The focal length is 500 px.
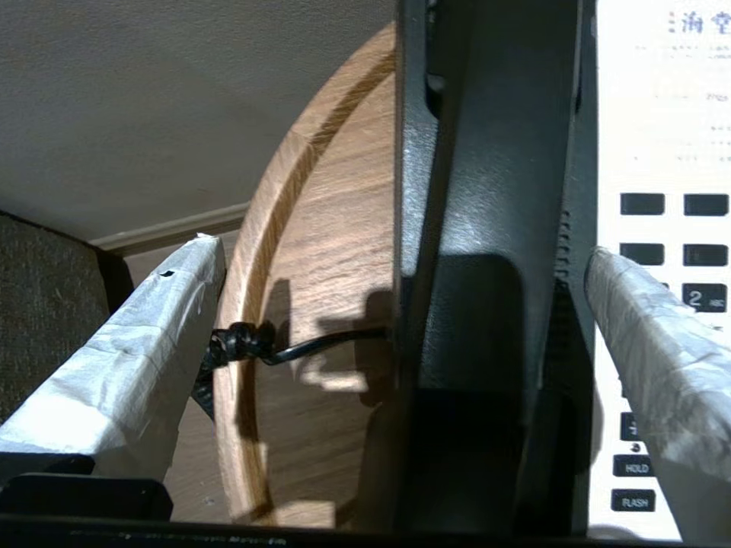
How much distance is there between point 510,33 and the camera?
0.419ft

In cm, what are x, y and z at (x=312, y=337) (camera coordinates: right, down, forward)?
(-2.2, 2.7, 20.7)

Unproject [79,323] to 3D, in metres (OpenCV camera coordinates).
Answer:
(-0.350, 0.061, 0.596)

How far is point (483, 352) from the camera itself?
0.385ft

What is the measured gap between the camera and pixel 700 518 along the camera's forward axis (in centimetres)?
6.5

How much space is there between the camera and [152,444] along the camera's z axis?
0.071 metres

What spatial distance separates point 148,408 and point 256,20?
33.8 centimetres

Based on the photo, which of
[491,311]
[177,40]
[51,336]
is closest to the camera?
[491,311]

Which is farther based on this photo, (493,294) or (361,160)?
(361,160)

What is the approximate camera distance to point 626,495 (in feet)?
0.554

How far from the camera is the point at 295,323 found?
20.8cm

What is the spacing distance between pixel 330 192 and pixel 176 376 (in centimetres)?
14.3

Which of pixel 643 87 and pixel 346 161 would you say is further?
pixel 346 161

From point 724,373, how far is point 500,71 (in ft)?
0.291

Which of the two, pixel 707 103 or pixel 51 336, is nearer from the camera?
pixel 707 103

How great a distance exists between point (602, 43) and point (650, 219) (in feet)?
0.197

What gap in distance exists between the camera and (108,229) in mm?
707

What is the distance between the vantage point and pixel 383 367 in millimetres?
207

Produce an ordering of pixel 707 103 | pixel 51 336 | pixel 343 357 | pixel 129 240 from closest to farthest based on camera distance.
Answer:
pixel 707 103 → pixel 343 357 → pixel 51 336 → pixel 129 240

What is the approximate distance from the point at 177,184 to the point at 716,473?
24.54 inches

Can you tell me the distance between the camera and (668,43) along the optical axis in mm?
164

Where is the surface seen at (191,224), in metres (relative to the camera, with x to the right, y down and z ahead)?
(-0.269, -0.077, 0.759)
